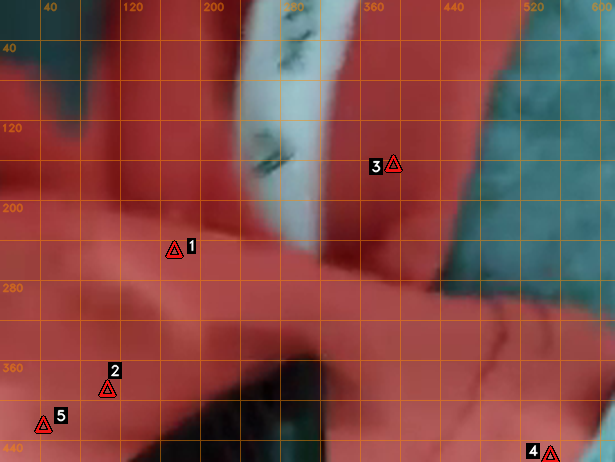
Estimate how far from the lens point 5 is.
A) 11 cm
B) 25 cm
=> A
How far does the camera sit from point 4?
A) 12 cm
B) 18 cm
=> A
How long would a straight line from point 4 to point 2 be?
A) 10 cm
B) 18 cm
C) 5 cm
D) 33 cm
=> C
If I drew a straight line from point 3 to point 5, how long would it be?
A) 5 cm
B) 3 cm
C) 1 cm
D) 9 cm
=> A
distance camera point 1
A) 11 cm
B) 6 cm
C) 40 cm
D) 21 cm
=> A
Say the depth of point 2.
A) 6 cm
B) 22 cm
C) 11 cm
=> C
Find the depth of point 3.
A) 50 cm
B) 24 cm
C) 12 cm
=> C
